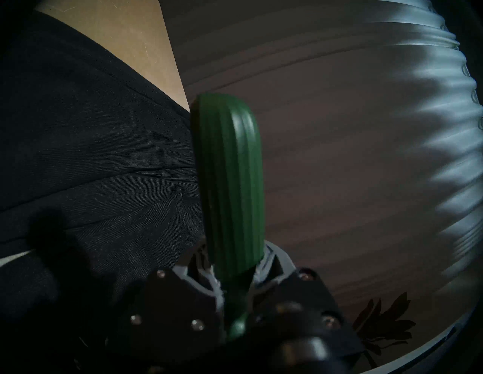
Query: In camera depth, does carrying the dark green handle to the fabric at x=99, y=194 take it farther from the lens or closer to the lens?
Result: farther
Query: Which side is the fabric at x=99, y=194 on compared to the dark green handle in the image, right or left?
Result: left
Query: Does the dark green handle have a width smaller than 1.4 centimeters?
Result: no
